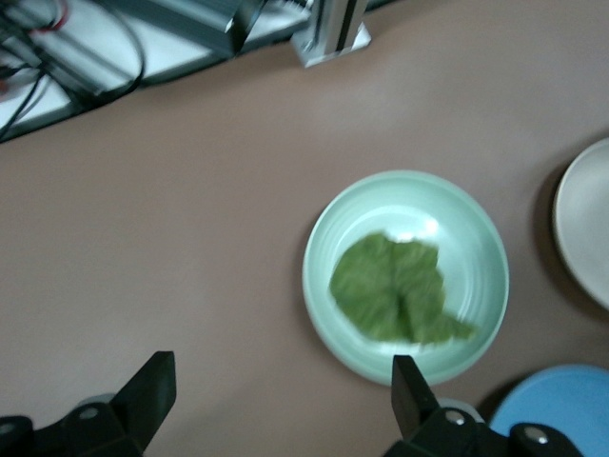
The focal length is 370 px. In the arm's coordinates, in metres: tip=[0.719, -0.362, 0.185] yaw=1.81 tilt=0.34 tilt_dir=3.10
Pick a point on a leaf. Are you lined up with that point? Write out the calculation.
Leaf: pixel (385, 283)
Where the gripper would land: (279, 345)
Error right in the image ≈ 0.102 m
Error up in the image ≈ 0.056 m
Image right, in the arm's axes = (cos(yaw), sin(yaw)) = (cos(1.81), sin(1.81)) = (-0.237, 0.972)
Image up, in the arm's axes = (-sin(yaw), cos(yaw)) = (-0.972, -0.237)
Move = error right × image right + error up × image up = 0.102 × (-0.237, 0.972) + 0.056 × (-0.972, -0.237) = (-0.079, 0.086) m
Target = tip + move = (0.719, -0.362) + (-0.079, 0.086) = (0.640, -0.276) m
Length of the move = √((-0.079)² + 0.086²) = 0.117 m
Lined up (within 0.02 m)? 0.117 ≥ 0.02, so no
